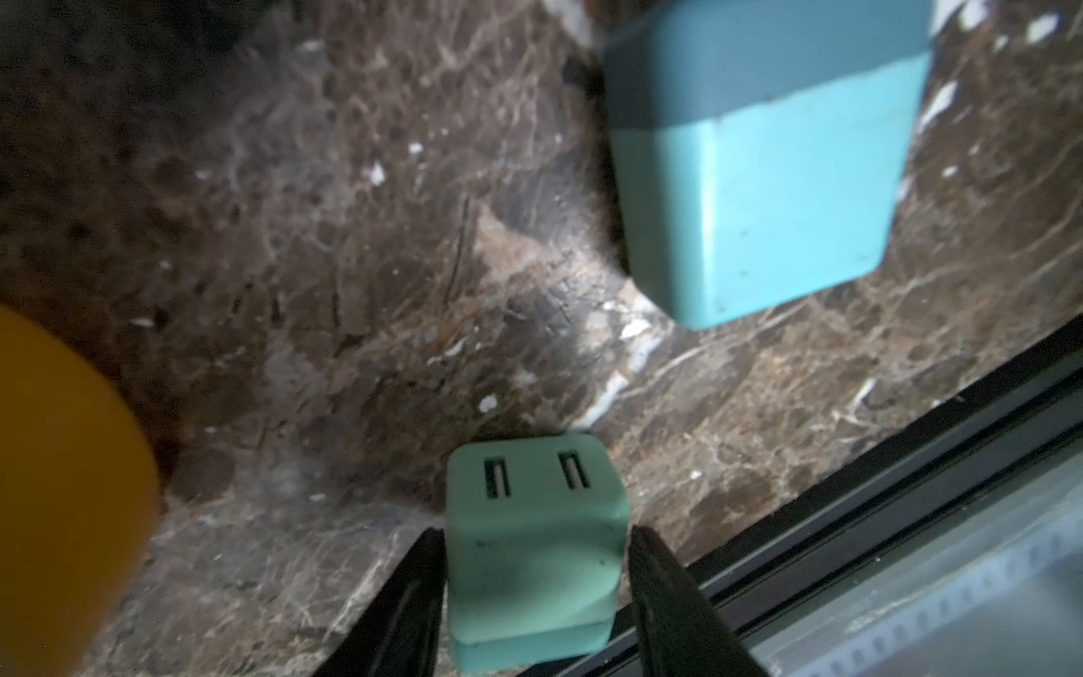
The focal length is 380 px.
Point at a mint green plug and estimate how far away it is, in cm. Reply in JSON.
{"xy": [536, 495], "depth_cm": 8.0}
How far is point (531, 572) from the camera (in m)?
0.079
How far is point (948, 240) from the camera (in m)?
0.099
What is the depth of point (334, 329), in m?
0.077
